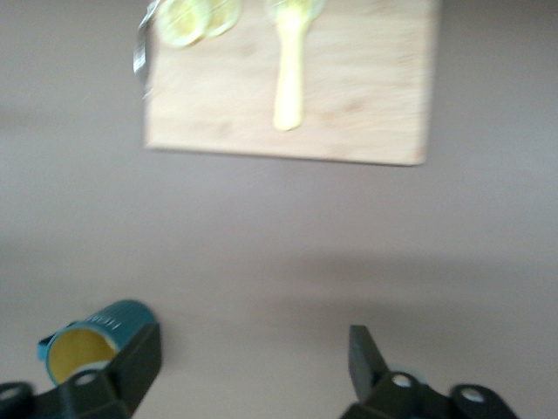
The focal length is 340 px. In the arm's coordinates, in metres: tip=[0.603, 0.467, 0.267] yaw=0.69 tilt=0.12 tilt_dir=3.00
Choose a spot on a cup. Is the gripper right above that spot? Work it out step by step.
Cup: at (85, 345)
Going straight down, the gripper lands at: (288, 253)
Error right in the image ≈ -0.238 m
Error up in the image ≈ -0.101 m
Image right, in the arm's axes = (cos(yaw), sin(yaw)) = (cos(0.69), sin(0.69)) = (0.771, 0.637)
Image up, in the arm's axes = (-sin(yaw), cos(yaw)) = (-0.637, 0.771)
Move = error right × image right + error up × image up = -0.238 × (0.771, 0.637) + (-0.101) × (-0.637, 0.771) = (-0.119, -0.229) m
New position = tip + move = (0.603, 0.467) + (-0.119, -0.229) = (0.484, 0.238) m
Length of the move = √((-0.119)² + (-0.229)²) = 0.258 m
Lined up (within 0.02 m)? 0.258 ≥ 0.02, so no
